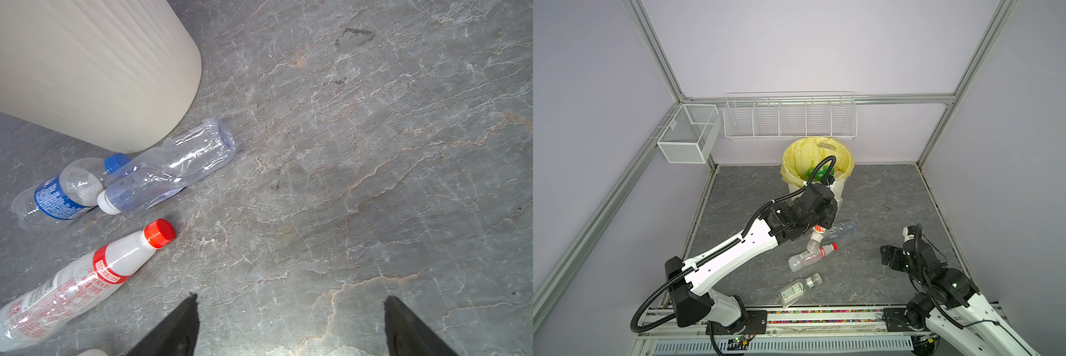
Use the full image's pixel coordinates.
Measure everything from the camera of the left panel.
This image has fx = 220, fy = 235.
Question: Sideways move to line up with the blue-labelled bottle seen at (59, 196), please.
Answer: 0.298 m to the left

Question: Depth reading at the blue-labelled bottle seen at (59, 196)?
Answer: Roughly 0.280 m

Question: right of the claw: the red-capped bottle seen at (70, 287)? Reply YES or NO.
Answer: NO

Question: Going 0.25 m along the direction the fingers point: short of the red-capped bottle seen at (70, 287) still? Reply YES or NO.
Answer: NO

